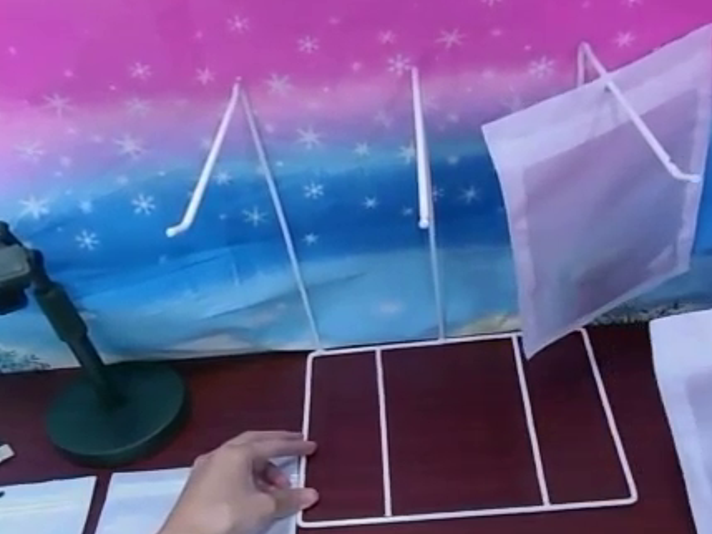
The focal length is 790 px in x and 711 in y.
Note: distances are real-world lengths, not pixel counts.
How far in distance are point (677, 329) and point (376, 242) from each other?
28.7cm

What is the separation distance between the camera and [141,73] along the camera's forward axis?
1.850 ft

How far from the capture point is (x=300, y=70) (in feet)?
1.888

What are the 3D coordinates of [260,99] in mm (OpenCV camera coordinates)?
(-67, -128, 590)

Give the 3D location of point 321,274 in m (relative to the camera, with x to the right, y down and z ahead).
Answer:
(-0.030, 0.009, 0.703)

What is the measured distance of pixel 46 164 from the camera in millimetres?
593

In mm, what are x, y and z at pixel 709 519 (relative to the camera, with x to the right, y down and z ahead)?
(225, 177, 481)

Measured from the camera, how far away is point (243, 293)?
27.40 inches

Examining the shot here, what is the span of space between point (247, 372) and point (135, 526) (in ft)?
0.696

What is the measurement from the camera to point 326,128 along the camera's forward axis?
0.611m

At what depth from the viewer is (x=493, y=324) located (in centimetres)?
72.2

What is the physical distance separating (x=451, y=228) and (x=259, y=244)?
6.39 inches

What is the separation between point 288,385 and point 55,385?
0.228 m

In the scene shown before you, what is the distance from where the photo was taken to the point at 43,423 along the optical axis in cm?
69.9

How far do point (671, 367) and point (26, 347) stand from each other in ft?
1.880

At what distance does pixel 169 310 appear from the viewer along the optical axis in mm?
684

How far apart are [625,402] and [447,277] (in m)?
0.194

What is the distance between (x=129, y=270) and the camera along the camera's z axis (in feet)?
2.126
